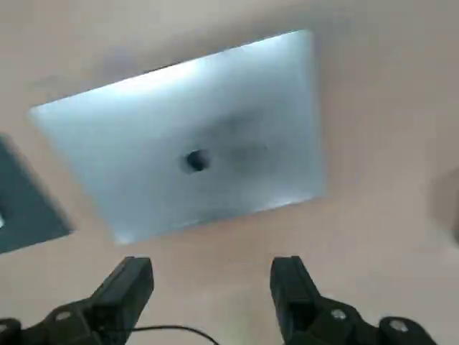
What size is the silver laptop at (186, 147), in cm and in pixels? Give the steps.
Physical size ≈ 30.8 cm
Edge pixels: (78, 178), (318, 110)
Size in the image = √((318 - 78)² + (178 - 110)²) = 249 px
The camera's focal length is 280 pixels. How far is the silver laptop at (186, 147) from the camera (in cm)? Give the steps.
Depth = focal length · physical size / size in the image = 280 · 30.8 / 249 = 34.6 cm
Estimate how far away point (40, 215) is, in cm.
38.0
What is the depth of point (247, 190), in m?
0.38
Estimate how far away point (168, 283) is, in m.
0.46
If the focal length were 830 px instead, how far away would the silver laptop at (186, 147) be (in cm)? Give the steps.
Depth = focal length · physical size / size in the image = 830 · 30.8 / 249 = 102.7 cm
